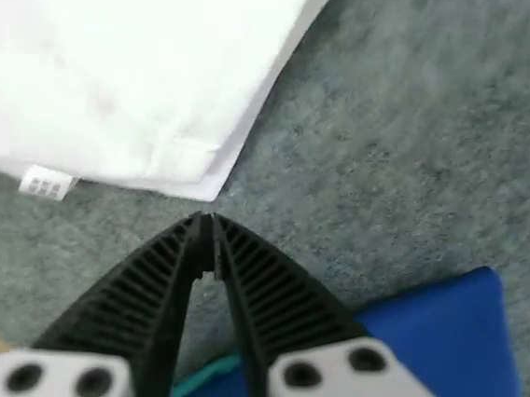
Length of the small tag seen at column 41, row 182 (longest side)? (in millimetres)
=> 16 mm or so.
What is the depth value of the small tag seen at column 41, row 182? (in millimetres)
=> Depth: 151 mm.
